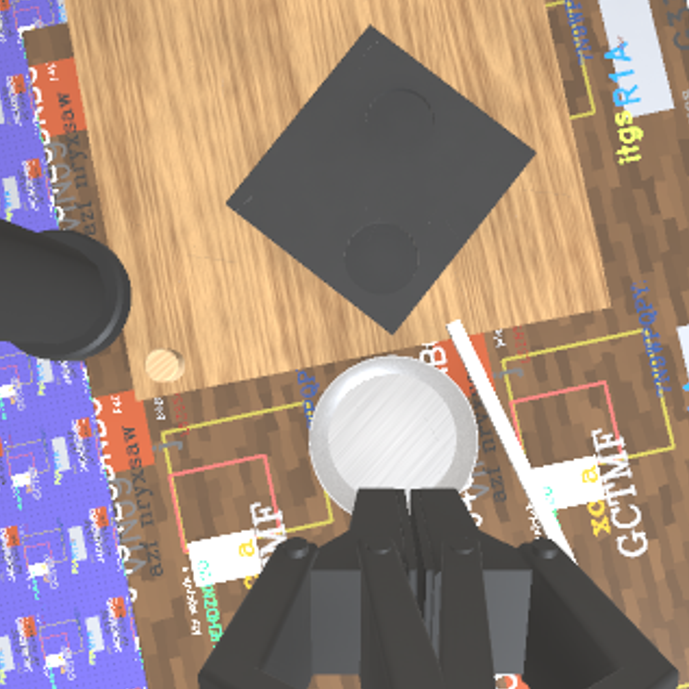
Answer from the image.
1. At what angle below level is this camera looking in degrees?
approximately 87 degrees
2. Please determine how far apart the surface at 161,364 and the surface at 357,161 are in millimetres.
approximately 193 millimeters
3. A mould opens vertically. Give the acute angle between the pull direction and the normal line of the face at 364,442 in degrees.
approximately 0 degrees
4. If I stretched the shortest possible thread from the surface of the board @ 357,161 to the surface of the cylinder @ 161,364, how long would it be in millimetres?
approximately 102 millimeters
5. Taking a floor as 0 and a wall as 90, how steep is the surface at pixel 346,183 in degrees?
approximately 0 degrees
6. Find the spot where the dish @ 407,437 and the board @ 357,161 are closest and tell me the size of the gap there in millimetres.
approximately 19 millimeters
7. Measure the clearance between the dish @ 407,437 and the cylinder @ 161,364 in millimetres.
approximately 96 millimeters
